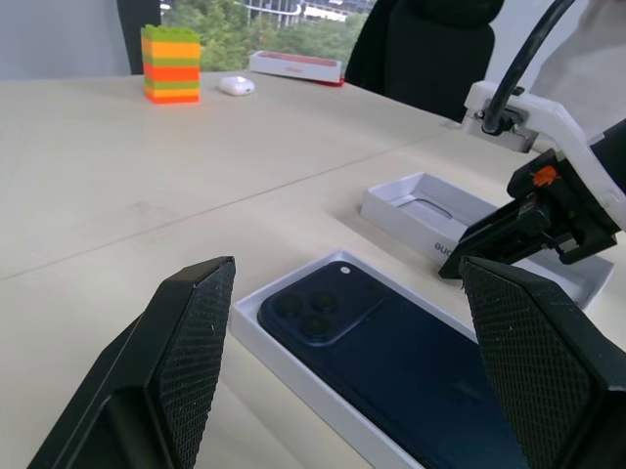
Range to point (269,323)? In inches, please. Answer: Roughly 7.2 in.
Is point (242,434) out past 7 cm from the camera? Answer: Yep.
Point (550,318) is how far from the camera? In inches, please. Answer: Roughly 2.7 in.
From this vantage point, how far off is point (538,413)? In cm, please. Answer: Roughly 6.9 cm.
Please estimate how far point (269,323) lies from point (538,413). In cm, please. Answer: Roughly 13.1 cm.
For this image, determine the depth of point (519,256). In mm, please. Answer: Roughly 221 mm.
